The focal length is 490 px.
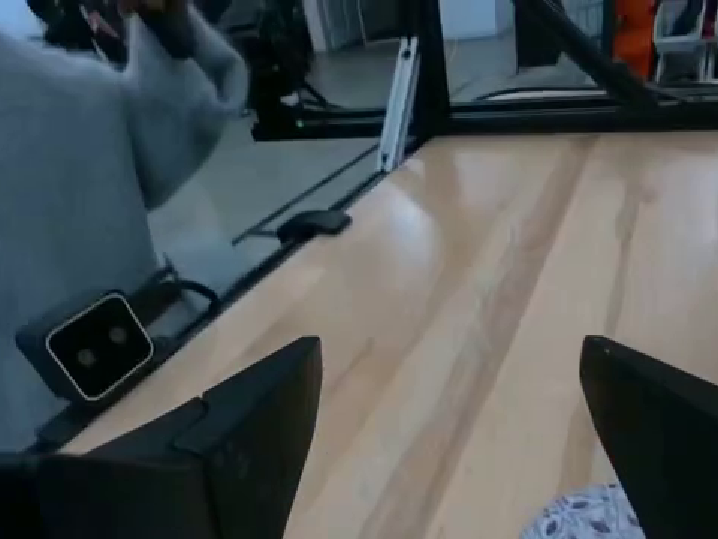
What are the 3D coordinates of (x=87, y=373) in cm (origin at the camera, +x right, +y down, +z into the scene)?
(-13.4, 5.2, 25.2)

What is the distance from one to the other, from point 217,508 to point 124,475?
20mm

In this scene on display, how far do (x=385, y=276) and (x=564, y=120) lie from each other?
0.299m

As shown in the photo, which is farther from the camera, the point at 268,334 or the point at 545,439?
the point at 268,334

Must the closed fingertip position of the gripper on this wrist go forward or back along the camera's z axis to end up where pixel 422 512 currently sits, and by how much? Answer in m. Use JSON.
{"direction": "forward", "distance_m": 0.063}

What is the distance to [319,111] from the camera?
67.0cm

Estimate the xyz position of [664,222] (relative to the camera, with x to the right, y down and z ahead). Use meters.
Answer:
(0.201, -0.031, 0.299)

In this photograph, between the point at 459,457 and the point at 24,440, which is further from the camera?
the point at 24,440

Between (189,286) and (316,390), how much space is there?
0.790 ft

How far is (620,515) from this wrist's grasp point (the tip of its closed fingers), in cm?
10.0

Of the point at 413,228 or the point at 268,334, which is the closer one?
the point at 268,334

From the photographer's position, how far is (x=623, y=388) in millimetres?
84

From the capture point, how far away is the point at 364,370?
243mm

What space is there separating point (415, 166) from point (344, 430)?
0.338m

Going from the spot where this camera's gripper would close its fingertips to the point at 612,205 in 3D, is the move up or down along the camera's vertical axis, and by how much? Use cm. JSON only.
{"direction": "up", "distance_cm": 6.5}

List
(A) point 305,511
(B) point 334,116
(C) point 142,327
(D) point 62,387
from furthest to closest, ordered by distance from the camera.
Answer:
(B) point 334,116 → (C) point 142,327 → (D) point 62,387 → (A) point 305,511

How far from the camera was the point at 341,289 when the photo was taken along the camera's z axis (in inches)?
12.38

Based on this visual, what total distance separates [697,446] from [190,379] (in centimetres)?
24.8

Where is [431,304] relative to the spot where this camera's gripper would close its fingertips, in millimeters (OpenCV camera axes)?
(22, 1, 172)

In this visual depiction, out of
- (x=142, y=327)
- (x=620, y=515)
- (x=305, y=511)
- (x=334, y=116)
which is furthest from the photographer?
(x=334, y=116)

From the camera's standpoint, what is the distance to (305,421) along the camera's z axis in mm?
95

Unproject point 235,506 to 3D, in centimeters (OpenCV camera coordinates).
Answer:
(-1.7, 3.3, 6.8)

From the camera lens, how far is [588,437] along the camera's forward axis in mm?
179

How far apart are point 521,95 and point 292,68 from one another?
307 mm

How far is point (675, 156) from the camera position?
38.2 centimetres

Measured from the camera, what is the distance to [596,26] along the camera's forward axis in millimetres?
2109

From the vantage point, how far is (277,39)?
0.645 meters
